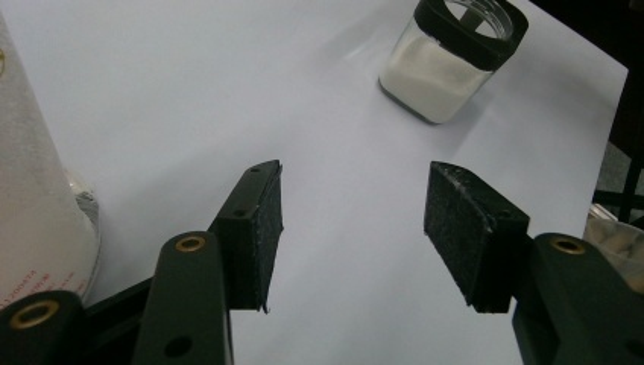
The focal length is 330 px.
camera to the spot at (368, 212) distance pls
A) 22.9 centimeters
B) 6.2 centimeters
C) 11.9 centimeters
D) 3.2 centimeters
A)
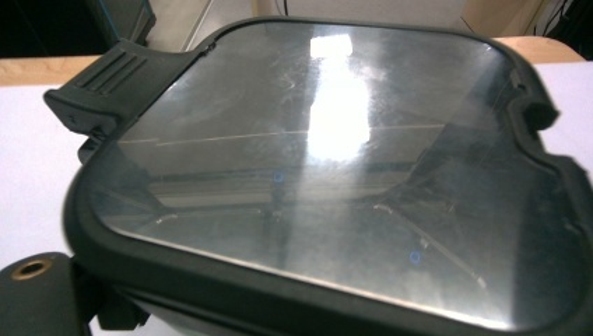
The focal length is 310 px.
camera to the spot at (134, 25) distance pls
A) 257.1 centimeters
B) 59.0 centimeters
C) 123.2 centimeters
C)
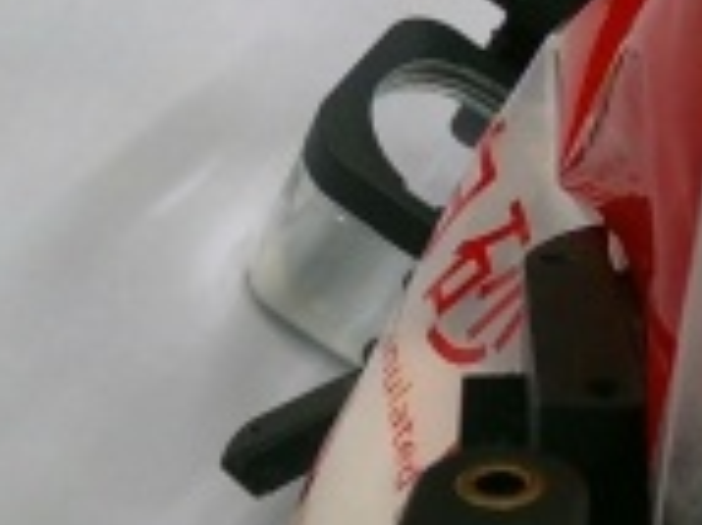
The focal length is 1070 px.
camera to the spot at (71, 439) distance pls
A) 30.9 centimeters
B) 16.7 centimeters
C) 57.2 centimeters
A)
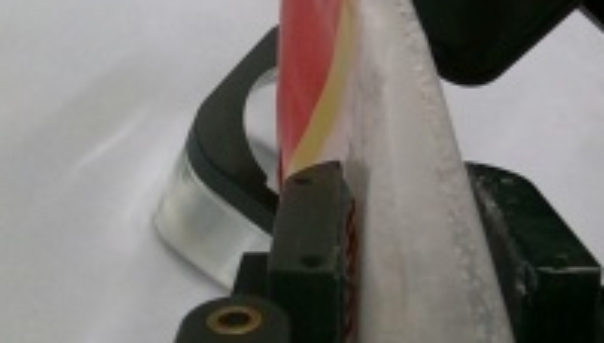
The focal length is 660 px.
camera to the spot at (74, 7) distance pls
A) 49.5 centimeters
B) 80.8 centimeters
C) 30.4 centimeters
C)
